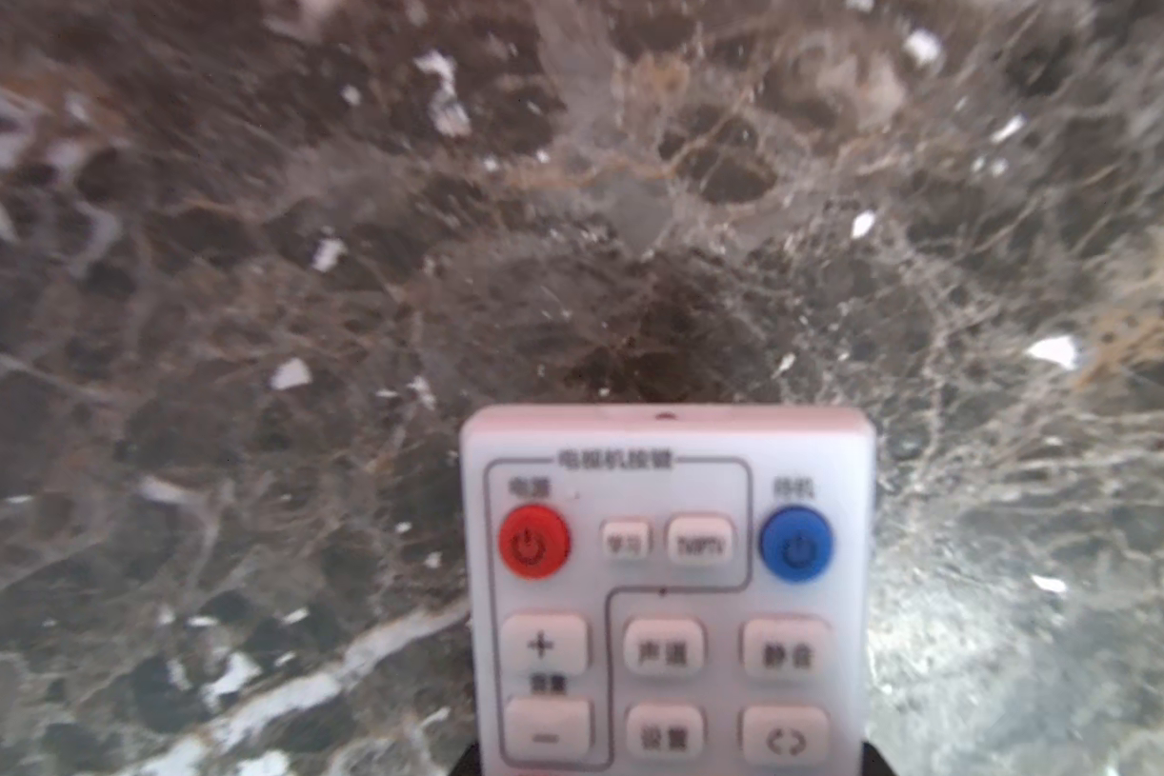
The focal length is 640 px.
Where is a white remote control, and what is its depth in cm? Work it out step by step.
Location: (663, 531)
Opposite edges: (477, 703), (865, 703)
Span in the image = 865 − 477 = 388 px
Real span ≈ 4.7 cm
Depth = focal length × real span / span in the image = 640 × 4.7 / 388 = 7.8 cm
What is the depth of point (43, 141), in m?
0.10
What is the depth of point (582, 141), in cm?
10.8
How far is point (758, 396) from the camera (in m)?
0.11
